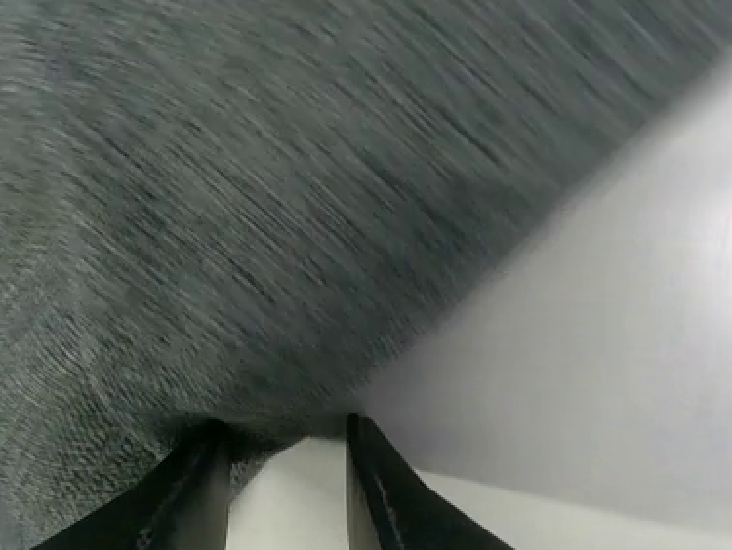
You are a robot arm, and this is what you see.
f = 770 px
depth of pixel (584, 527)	6 inches
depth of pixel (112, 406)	6 inches
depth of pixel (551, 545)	6 inches
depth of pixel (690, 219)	5 inches
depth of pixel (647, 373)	5 inches
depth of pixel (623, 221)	5 inches
